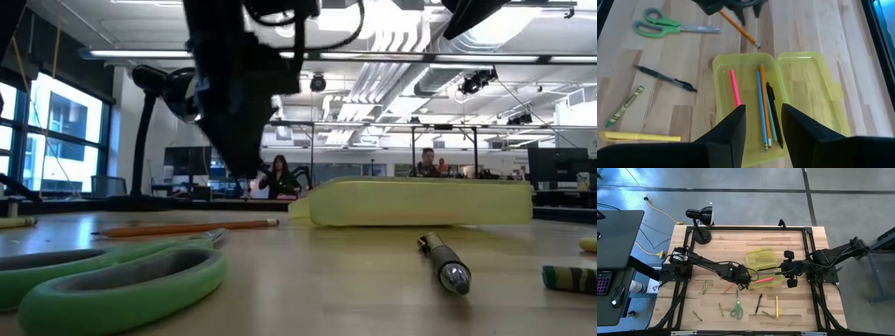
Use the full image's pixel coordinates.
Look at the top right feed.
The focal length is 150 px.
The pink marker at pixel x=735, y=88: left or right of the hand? left
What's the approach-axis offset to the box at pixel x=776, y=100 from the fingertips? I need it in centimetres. 20.9 centimetres
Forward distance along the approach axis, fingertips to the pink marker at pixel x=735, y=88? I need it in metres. 0.204 metres
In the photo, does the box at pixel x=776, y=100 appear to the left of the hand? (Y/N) N
